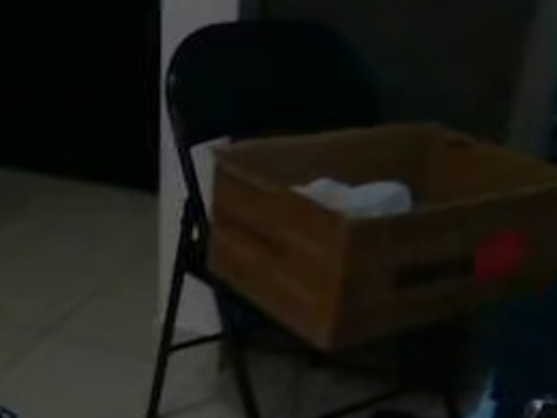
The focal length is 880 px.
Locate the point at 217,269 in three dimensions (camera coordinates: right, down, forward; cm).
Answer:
(-8.7, 8.5, 124.5)

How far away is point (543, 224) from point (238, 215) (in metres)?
0.41

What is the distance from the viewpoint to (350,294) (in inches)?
40.89

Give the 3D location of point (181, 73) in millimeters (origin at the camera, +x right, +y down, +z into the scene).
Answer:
(-147, -199, 1339)

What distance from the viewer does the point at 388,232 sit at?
103.4 cm

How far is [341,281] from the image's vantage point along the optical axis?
1031mm

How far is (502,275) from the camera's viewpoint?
3.955ft

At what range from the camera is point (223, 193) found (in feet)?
3.95

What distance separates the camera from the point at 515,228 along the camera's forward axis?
3.866 feet

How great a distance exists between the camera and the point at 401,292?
43.01 inches

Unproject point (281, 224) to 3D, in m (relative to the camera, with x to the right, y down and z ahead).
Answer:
(0.003, 0.019, 1.109)

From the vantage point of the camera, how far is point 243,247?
1.18 m

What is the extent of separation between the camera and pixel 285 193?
109.0 centimetres
